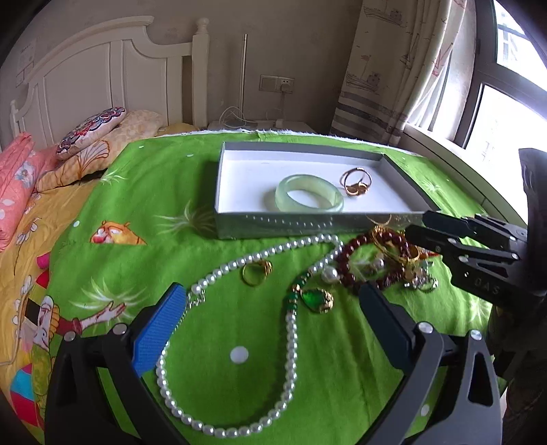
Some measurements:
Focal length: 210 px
Please report the distance between the lens and the spot at pixel 352,130.
Answer: 0.781 metres
Seen from the camera, which is farther off, the spot at pixel 435,308 or the spot at pixel 307,45?
Answer: the spot at pixel 307,45
The spot at pixel 101,283 — depth?
Answer: 0.134 metres
Measure the spot at pixel 435,308 to the spot at pixel 101,283, straight line.
Answer: 0.312 metres
how far away is the spot at pixel 352,130 from the spot at pixel 291,261
Answer: 0.807 metres
Find which of the spot at pixel 291,261 and the spot at pixel 164,340 lies farther from the camera.
Answer: the spot at pixel 291,261
depth from camera for the spot at pixel 371,261
Answer: 0.189 metres
Estimate, in the real 3D scene, the distance from the spot at pixel 307,45 to the spot at pixel 164,340.
Answer: 1.182 metres
